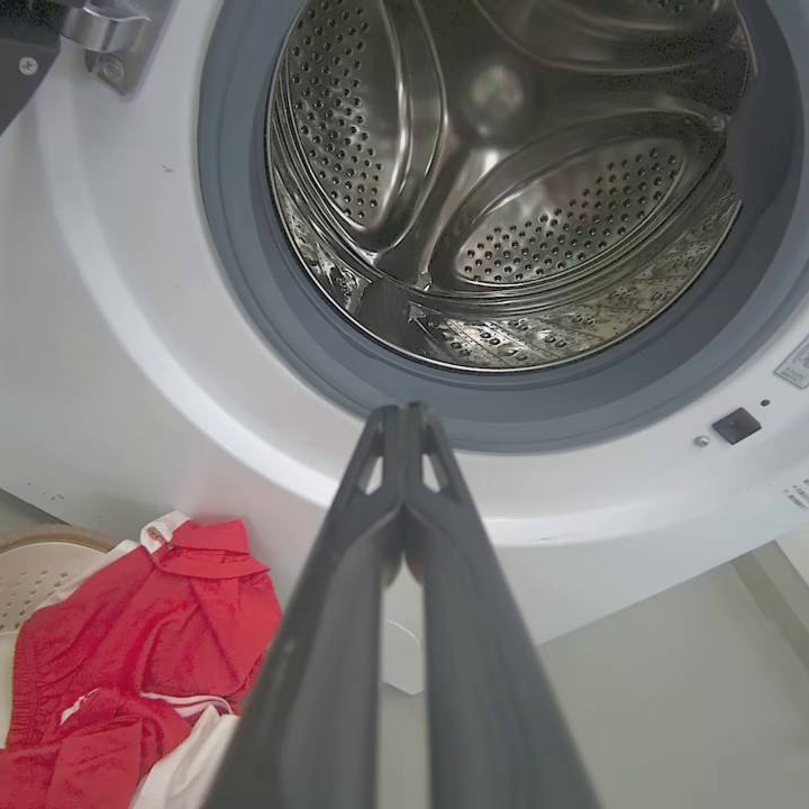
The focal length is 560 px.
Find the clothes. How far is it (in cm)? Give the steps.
Location: (134, 653)
Opposite edges: (42, 609), (166, 753)
Span in pixels = √((166 − 42)² + (753 − 609)²) = 190 px
Physical span ≈ 14.2 cm
Distance = focal length × physical span ÷ span in pixels = 560 × 14.2 ÷ 190 = 41.9 cm
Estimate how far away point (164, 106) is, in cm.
29.2
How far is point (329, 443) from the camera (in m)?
0.422
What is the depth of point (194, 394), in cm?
40.3
